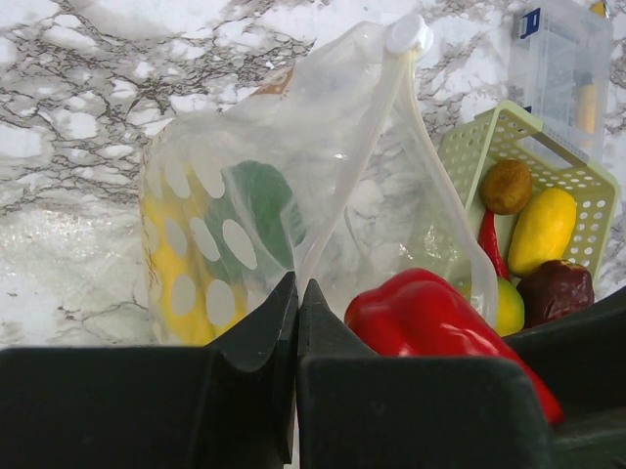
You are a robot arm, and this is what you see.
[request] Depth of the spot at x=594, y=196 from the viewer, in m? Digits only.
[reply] 0.451
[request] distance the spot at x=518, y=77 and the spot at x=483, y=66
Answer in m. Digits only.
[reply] 0.059
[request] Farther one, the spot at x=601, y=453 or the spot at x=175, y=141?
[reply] spot at x=175, y=141
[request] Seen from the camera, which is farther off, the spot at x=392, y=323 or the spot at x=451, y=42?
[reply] spot at x=451, y=42
